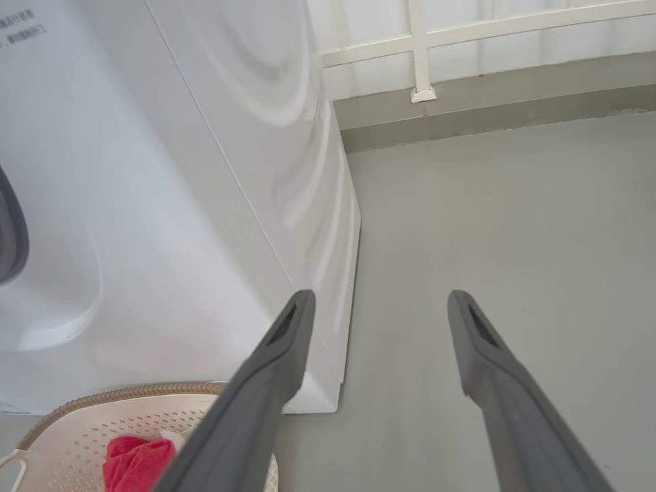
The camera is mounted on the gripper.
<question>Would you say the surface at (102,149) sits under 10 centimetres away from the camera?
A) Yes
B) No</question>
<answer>B)</answer>
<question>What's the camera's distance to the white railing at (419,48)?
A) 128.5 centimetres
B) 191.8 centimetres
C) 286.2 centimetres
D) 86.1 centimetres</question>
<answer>D)</answer>
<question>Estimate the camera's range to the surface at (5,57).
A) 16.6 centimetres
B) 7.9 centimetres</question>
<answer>A)</answer>
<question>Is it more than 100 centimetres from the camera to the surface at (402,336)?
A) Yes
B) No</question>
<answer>B)</answer>
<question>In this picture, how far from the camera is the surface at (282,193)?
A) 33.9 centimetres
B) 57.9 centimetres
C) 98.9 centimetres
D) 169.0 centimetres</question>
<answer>A)</answer>
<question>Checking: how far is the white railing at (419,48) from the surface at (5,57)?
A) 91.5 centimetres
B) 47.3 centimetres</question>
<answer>A)</answer>
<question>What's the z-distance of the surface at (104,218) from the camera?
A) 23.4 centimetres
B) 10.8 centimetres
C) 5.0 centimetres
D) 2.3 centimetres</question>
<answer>A)</answer>
